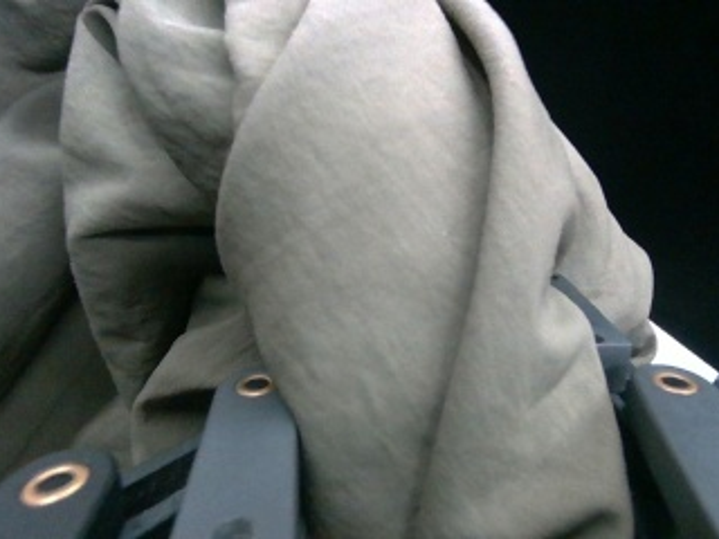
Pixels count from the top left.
[INFO] viewer distance to the spot at <414, 329>: 6.5 cm.
[INFO] the spot at <228, 407> / the garment @ <389, 293> distance: 2.9 cm.
[INFO] measured depth of the garment @ <389, 293>: 6.6 cm.
[INFO] depth at the spot at <232, 450>: 6.2 cm.
[INFO] the spot at <481, 151> depth from viewpoint: 6.9 cm.
